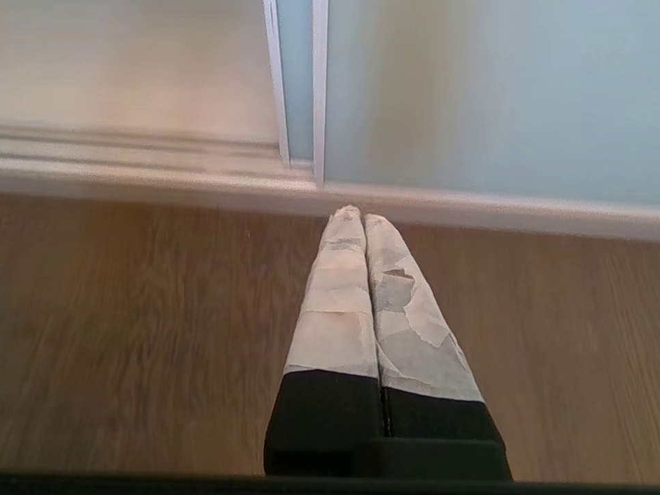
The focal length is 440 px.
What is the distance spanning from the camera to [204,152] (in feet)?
2.600

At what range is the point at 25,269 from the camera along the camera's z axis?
2.472ft

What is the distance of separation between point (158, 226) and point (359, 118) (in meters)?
0.424

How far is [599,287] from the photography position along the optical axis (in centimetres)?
80.4

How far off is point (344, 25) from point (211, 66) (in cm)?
48.5

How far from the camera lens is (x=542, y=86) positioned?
1.805 ft

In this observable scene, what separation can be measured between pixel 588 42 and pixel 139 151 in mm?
693

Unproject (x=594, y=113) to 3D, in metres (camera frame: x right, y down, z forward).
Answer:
(0.347, -0.176, 0.588)

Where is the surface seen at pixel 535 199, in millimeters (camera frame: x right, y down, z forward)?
(351, -82, 767)

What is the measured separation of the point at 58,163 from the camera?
0.766 metres

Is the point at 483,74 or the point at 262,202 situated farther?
the point at 262,202

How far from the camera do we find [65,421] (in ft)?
2.143

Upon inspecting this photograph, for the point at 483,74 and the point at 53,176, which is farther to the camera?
the point at 53,176

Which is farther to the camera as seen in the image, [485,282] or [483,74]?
[485,282]

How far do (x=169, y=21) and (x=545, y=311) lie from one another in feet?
3.080

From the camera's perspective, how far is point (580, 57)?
51.0 cm

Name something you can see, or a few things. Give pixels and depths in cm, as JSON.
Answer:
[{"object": "sliding door", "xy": [496, 97], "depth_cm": 56.9}]

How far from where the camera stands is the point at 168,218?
0.812 m
